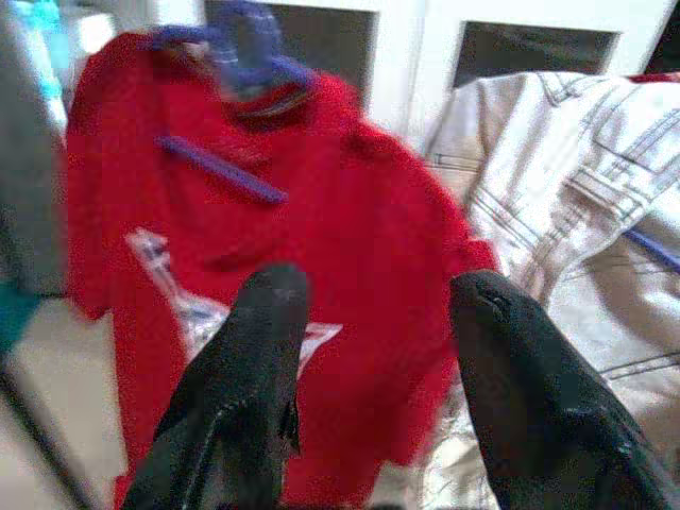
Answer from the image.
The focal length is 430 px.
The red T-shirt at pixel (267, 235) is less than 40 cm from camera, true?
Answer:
Yes.
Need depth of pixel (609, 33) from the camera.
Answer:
63.0 cm.
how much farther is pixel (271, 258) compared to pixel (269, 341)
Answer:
21.9 cm.
